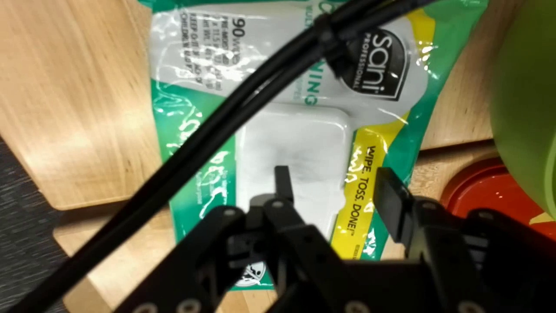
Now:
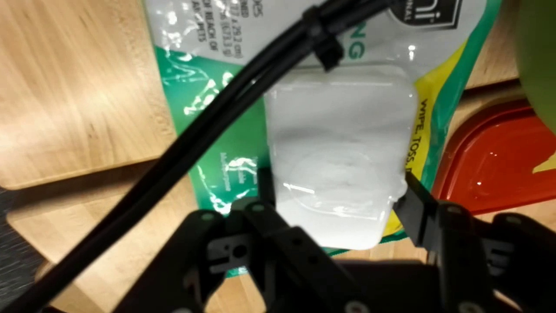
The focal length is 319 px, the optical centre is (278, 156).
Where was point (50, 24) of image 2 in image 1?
[106, 86]
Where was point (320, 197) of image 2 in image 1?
hidden
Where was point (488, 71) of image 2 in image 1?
[475, 129]
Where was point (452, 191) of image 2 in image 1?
hidden
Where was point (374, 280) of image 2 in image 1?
on the gripper
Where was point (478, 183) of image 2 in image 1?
hidden
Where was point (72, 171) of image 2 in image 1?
[110, 198]
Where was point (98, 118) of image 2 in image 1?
[135, 156]
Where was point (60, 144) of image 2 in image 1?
[102, 176]
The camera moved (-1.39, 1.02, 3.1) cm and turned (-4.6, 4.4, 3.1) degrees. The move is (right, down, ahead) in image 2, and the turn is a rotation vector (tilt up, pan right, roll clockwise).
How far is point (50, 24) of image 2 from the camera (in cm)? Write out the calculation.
In image 1: (106, 86)
Lens distortion: small
Corrected for the turn = (106, 86) rotated by (4.6, -4.4, -3.1) degrees = (64, 65)
Shift in y = 65 - 24 = 41 px
Pixels from centre = 65 - 156 = -91 px
Depth = (focal length · move down - pixels from centre · move ahead) / shift = (319 · 1.02 - (-91) · 3.1) / 41 = (325.38 - (-282.1)) / 41 = 607.48 / 41 = 14.8 cm
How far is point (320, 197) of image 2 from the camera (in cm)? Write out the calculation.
In image 1: hidden, so can't triangulate
Depth ≈ 15.9 cm
